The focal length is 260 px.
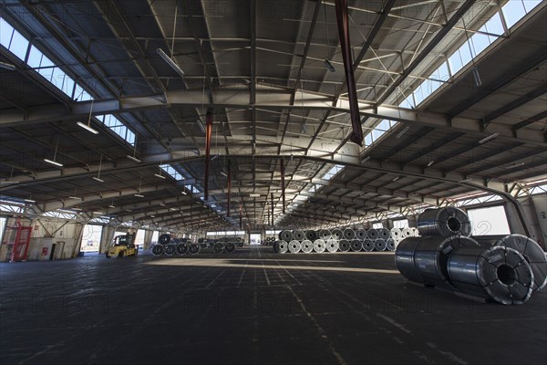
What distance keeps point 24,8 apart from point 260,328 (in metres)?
11.8

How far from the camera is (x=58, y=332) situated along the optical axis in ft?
15.5

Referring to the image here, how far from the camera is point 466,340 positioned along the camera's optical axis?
4.02m

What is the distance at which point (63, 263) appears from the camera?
23.1 metres

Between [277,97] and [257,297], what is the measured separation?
9792 mm

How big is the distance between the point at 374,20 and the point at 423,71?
437 cm

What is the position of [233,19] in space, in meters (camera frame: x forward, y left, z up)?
(9.51, 1.47, 6.02)

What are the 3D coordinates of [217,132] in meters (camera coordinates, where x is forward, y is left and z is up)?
(18.70, 4.08, 3.62)

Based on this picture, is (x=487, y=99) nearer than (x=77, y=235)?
Yes

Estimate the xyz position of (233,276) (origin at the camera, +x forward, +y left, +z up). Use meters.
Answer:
(11.73, 1.81, -4.26)

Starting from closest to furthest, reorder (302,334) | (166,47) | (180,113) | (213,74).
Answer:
(302,334) → (166,47) → (213,74) → (180,113)

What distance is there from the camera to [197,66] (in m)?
11.9

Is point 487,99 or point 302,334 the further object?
point 487,99

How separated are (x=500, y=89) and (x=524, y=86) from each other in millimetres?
780

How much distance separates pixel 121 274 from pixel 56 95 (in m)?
9.20

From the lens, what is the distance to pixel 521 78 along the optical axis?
34.2 ft

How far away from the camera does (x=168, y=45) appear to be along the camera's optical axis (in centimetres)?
1004

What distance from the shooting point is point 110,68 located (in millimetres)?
11383

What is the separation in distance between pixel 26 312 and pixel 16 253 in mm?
28514

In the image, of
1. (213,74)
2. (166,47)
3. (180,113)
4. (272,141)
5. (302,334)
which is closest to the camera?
(302,334)

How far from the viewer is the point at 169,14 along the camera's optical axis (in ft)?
29.9

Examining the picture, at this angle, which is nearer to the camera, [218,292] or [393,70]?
[218,292]

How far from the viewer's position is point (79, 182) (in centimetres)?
2255
